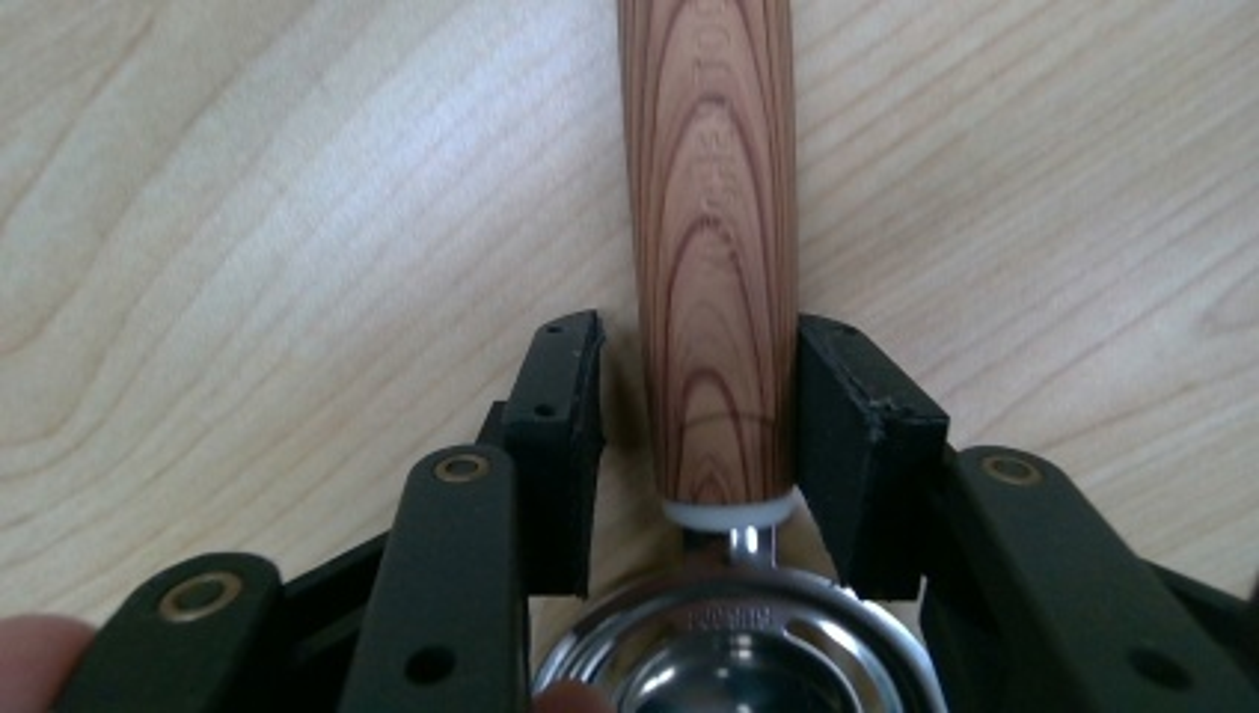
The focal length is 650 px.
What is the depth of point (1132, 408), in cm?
10.8
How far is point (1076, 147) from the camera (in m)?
0.10
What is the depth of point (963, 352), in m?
0.11
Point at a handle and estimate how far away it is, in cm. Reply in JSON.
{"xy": [705, 49], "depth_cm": 7.5}
